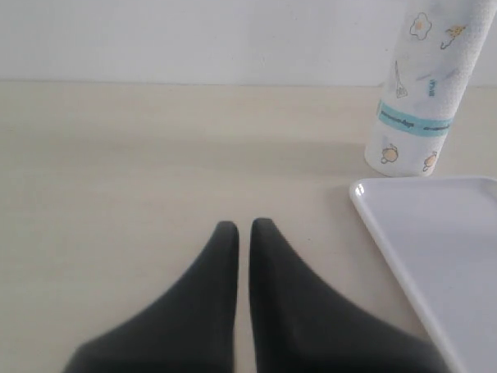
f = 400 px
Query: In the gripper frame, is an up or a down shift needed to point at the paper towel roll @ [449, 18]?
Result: Up
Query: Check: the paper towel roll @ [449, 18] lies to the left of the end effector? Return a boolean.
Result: False
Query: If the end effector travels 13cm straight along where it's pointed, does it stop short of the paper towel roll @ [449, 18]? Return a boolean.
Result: True
